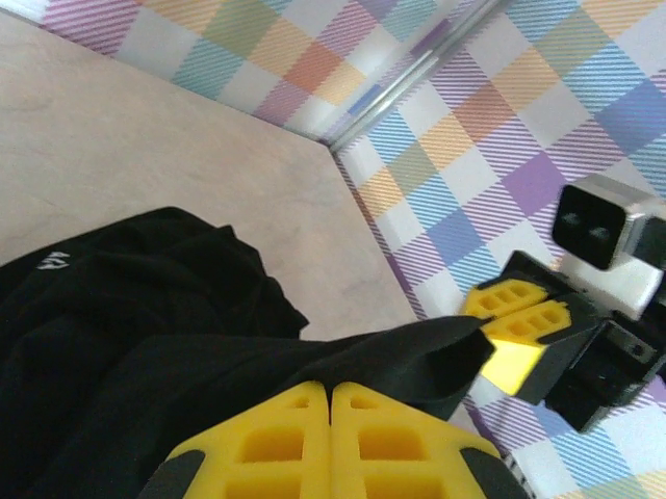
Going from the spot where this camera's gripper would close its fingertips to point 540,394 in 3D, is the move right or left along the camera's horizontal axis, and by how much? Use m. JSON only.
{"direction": "right", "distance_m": 0.118}

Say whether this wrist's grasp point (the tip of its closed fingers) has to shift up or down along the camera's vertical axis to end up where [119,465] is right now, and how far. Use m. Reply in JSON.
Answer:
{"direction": "down", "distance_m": 0.070}

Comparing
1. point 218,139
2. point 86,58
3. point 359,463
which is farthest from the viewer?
point 218,139

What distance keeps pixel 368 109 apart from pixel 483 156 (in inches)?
10.67

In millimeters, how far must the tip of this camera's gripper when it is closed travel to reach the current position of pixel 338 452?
30

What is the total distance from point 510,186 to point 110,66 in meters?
0.676

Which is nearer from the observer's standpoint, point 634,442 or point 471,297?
point 471,297

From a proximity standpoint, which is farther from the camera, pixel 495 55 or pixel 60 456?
pixel 495 55

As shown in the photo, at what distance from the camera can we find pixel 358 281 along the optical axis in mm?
686

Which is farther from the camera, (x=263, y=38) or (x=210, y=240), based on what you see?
(x=263, y=38)

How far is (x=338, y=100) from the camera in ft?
2.777

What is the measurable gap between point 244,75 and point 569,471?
0.870 meters

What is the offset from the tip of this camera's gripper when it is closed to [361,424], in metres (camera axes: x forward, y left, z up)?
(-0.022, -0.005, 0.005)

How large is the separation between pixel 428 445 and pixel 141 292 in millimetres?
299

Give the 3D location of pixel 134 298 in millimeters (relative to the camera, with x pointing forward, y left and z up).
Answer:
(301, 142, -36)

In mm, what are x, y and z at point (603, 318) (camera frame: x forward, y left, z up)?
(222, -152, -37)

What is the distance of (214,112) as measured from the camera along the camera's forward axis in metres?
0.646

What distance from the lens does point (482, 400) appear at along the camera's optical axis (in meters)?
0.778

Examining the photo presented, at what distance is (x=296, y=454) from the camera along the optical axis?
7.2 cm

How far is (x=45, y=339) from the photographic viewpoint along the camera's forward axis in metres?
0.237

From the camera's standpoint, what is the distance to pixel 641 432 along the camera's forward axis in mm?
641

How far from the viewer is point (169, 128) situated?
539 mm

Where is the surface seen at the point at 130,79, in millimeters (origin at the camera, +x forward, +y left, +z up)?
(535, 260, 227)

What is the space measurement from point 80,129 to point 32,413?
32.1 cm

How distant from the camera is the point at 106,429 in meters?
0.207

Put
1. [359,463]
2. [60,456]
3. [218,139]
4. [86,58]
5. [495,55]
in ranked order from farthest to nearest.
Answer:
[495,55] → [218,139] → [86,58] → [60,456] → [359,463]

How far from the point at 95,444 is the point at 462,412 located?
0.639 m
